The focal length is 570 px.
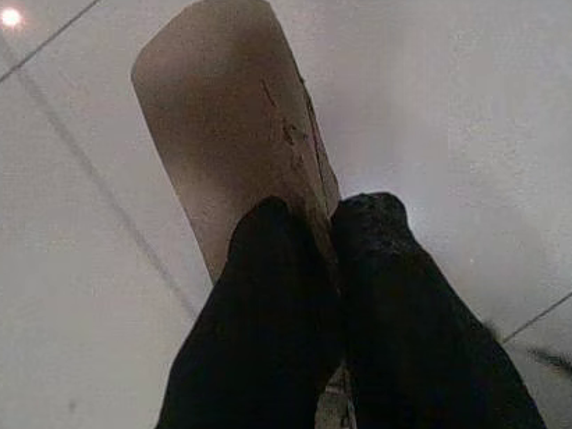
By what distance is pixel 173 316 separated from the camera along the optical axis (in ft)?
1.892

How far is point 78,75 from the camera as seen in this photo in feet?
1.853

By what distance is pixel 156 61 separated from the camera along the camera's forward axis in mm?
112

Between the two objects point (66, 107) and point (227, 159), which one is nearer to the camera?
point (227, 159)

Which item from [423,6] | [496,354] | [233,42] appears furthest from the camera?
[423,6]

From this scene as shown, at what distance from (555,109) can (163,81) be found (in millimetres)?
522

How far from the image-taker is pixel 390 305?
6.8 centimetres

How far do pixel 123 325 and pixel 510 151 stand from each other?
427mm

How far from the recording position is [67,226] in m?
0.578

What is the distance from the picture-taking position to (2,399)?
0.601 m

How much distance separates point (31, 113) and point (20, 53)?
6.4 centimetres

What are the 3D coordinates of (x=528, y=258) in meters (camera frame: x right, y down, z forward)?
(0.236, 0.043, 0.552)

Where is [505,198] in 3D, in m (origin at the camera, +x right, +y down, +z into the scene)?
(0.215, -0.016, 0.550)

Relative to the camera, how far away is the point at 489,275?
0.555m

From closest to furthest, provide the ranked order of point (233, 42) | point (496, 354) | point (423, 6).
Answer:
point (496, 354)
point (233, 42)
point (423, 6)

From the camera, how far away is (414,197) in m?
0.556

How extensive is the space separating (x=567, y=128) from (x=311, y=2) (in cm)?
27.9

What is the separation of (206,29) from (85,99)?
50.7cm

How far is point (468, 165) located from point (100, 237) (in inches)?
14.88

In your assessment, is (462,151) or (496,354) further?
(462,151)

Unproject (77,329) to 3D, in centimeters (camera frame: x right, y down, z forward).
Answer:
(-21.8, 12.0, 58.6)

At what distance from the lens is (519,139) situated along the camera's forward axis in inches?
21.48
